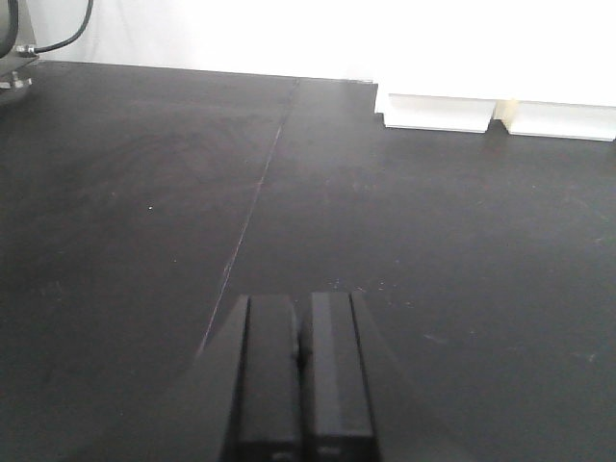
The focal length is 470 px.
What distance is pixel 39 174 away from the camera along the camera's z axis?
0.487 m

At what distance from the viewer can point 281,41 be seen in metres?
0.788

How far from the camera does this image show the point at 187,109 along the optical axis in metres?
0.655

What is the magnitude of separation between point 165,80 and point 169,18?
0.112 m

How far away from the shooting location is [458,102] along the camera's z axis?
0.587m

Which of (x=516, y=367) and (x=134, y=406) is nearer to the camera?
(x=134, y=406)

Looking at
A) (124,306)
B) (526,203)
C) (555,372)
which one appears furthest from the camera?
(526,203)

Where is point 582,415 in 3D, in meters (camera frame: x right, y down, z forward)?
(0.162, 0.117, 0.272)

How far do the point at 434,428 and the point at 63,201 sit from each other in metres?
0.446

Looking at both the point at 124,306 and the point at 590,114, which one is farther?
the point at 590,114

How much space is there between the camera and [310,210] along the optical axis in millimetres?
444

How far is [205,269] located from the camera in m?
0.369

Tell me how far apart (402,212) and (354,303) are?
35.5cm

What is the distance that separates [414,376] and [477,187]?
26.6 centimetres

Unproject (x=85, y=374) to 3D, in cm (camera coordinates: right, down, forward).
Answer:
(-12.6, 9.8, 28.4)

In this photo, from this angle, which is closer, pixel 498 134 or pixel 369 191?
pixel 369 191

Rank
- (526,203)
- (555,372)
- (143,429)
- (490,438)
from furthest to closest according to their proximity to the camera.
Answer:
(526,203) → (555,372) → (490,438) → (143,429)

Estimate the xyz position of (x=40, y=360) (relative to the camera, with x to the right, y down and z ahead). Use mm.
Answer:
(-156, 92, 292)

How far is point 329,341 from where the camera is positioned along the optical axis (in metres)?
0.091

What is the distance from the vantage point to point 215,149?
0.551m

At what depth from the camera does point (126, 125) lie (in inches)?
23.69

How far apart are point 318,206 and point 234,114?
0.838ft
